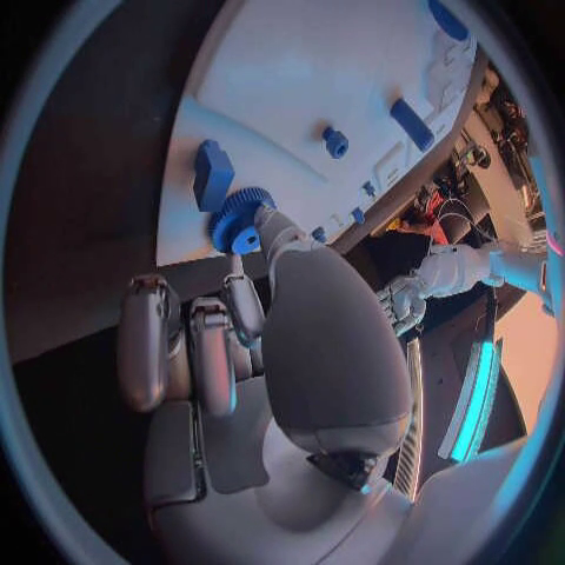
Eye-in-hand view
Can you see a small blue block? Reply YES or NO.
YES.
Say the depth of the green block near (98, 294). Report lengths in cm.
No green block in this image.
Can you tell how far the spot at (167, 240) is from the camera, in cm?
~10.5 cm.
